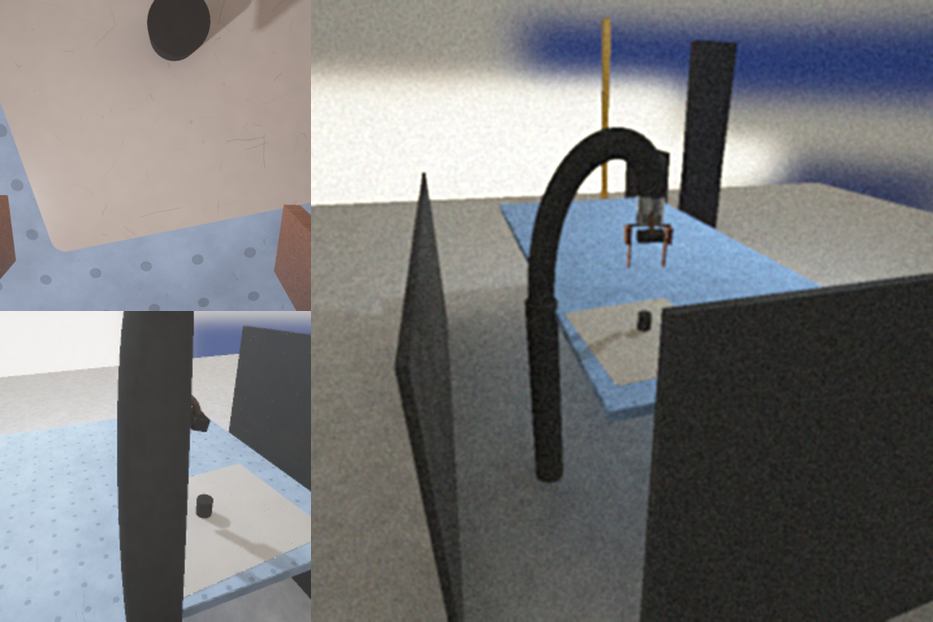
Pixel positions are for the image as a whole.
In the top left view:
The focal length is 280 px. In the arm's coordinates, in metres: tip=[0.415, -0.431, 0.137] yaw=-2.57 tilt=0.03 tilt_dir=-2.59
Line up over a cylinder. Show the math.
Cylinder: pixel (177, 27)
Going straight down, the gripper lands at: (152, 143)
Offset right in the picture ≈ 0.015 m
Offset up in the picture ≈ 0.078 m
Picture right, in the arm's axes = (cos(yaw), sin(yaw)) = (cos(-2.57), sin(-2.57)) = (-0.841, -0.541)
Picture up, in the arm's axes = (-sin(yaw), cos(yaw)) = (0.541, -0.841)
Move = offset right × picture right + offset up × picture up = 0.015 × (-0.841, -0.541) + 0.078 × (0.541, -0.841) = (0.030, -0.074) m
Goal = tip + move = (0.415, -0.431) + (0.030, -0.074) = (0.445, -0.505) m
Distance to move = √(0.030² + (-0.074)²) = 0.080 m
Lined up before moving (within 0.02 m)? 0.080 ≥ 0.02, so no
